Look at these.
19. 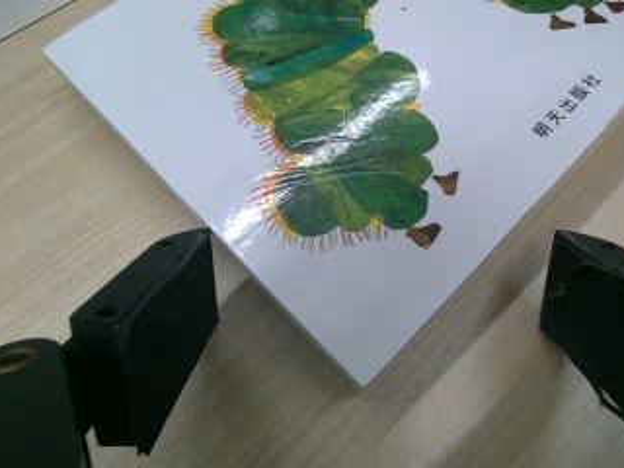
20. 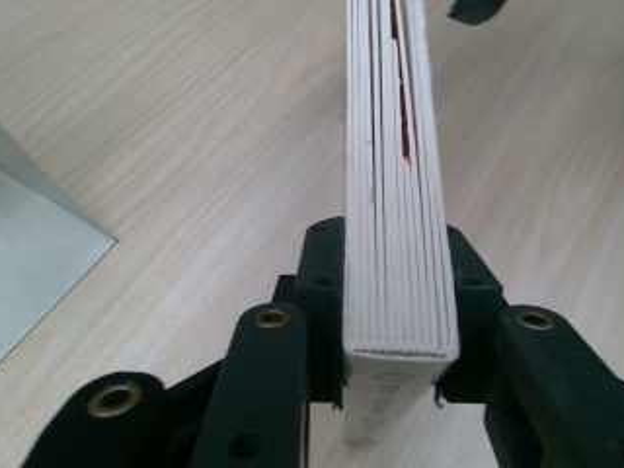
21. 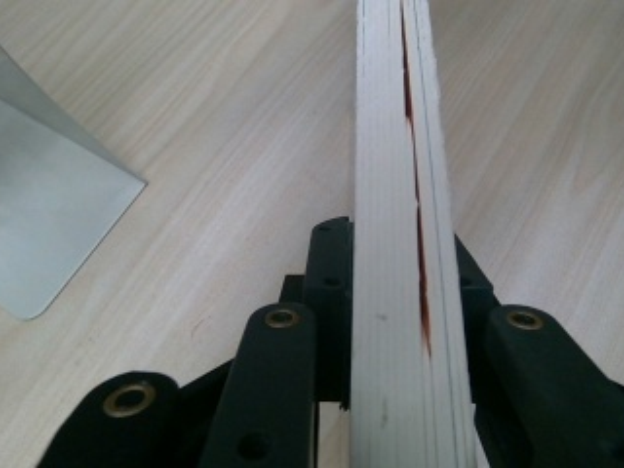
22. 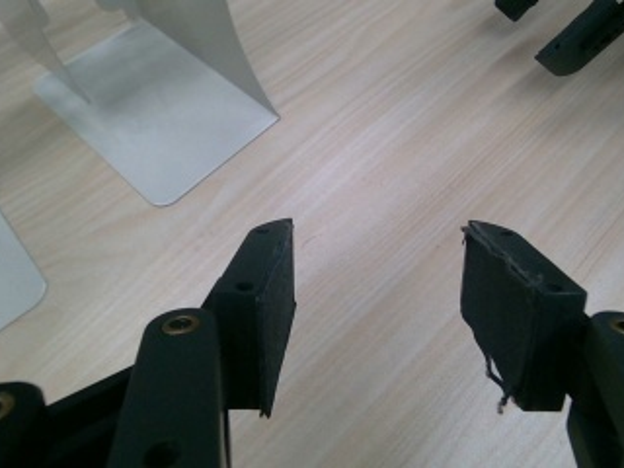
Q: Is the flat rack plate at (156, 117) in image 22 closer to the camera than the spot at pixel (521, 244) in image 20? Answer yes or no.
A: no
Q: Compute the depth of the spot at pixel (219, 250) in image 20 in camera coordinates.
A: ~21.8 cm
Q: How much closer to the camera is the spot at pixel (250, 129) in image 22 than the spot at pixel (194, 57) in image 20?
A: 5.3 cm
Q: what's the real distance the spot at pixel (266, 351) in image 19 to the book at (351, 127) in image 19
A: ~5.6 cm
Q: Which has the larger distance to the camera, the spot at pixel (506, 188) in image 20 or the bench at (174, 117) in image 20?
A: the bench at (174, 117) in image 20
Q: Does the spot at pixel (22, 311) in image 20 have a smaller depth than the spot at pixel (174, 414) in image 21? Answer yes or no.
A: no
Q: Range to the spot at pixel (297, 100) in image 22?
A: ~25.2 cm
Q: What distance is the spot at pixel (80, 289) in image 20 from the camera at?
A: ~21.0 cm
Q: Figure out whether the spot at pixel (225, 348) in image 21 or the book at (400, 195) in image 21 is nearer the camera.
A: the book at (400, 195) in image 21
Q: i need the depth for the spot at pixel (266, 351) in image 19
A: ~10.1 cm
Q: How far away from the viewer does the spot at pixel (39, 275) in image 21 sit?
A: ~21.1 cm
